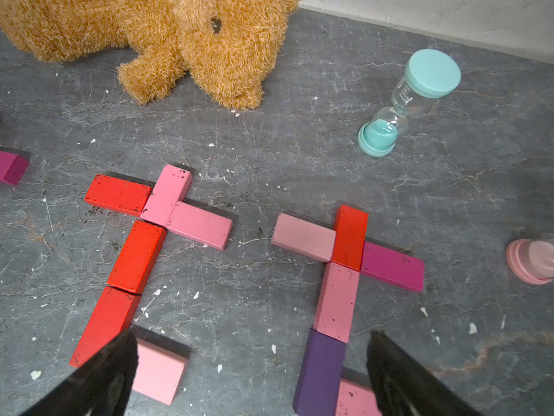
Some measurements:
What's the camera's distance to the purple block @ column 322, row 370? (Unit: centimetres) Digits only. 20.0
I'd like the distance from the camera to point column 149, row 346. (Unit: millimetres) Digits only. 188
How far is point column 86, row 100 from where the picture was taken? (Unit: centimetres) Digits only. 26.7
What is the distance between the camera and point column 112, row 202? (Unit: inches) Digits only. 8.7
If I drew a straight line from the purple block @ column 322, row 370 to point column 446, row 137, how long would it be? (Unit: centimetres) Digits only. 30.1
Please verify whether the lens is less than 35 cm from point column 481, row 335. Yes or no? Yes
